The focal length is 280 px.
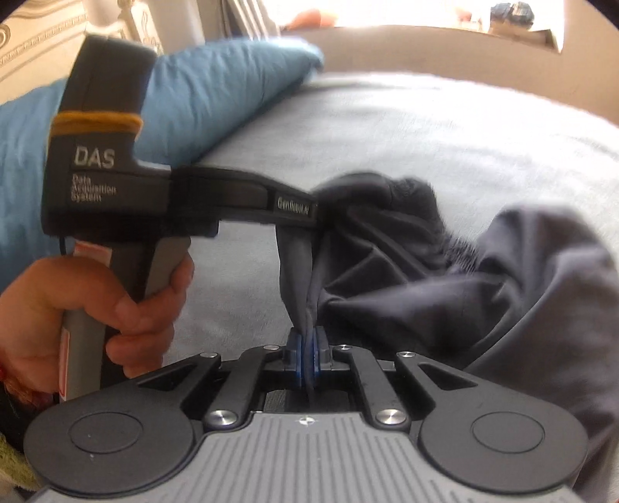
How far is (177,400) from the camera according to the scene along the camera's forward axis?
60 millimetres

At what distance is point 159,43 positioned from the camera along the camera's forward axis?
778mm

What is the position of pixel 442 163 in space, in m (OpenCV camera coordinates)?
(0.176, -0.133, 0.327)

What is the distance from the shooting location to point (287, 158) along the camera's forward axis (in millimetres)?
395

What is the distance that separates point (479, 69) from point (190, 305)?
1393 millimetres

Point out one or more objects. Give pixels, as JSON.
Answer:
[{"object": "garment", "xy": [503, 293]}]

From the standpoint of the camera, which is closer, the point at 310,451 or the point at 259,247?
the point at 310,451

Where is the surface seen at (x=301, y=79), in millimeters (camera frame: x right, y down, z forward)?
(-14, -447, 585)

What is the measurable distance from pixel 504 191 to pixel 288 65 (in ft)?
1.614

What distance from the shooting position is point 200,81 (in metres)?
0.402

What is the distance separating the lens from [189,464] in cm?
4.1

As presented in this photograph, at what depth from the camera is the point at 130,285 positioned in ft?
0.387

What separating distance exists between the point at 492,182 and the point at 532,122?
30.2 cm

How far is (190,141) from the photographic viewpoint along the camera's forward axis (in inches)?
15.26

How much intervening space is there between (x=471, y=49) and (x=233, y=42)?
1035 mm

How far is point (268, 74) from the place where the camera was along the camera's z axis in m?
0.473

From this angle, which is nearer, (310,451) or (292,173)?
(310,451)

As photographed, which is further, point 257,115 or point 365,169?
point 257,115
